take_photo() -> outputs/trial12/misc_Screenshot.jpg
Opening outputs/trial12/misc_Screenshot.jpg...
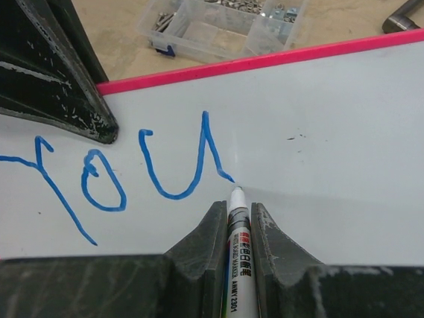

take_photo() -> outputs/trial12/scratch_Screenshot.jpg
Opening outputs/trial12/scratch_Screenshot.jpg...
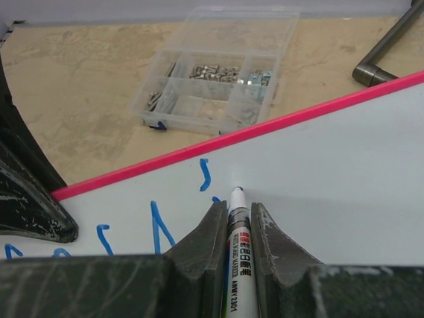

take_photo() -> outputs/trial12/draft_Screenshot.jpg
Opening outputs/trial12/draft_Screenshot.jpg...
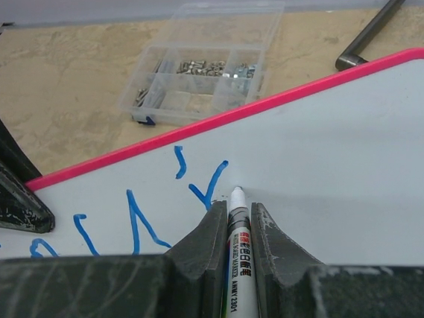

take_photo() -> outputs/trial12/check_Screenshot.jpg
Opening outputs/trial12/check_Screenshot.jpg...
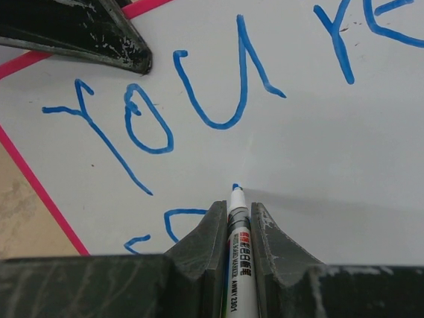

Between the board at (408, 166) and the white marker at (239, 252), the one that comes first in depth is the white marker.
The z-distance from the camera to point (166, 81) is 17 cm.
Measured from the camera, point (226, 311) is 8 cm away.
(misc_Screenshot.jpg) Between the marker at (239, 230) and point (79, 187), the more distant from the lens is point (79, 187).
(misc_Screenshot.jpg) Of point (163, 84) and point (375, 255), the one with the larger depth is point (375, 255).
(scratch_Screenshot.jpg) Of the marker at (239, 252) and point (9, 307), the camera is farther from the marker at (239, 252).
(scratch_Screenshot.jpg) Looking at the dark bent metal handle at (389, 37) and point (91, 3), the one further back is point (91, 3).
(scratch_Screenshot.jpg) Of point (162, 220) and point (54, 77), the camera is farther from point (54, 77).
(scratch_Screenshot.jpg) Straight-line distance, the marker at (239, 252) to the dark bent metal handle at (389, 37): 46 cm.
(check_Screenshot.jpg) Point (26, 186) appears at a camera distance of 49 cm.
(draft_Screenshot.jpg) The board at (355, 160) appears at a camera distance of 18 cm.
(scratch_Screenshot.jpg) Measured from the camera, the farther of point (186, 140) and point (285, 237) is point (186, 140).
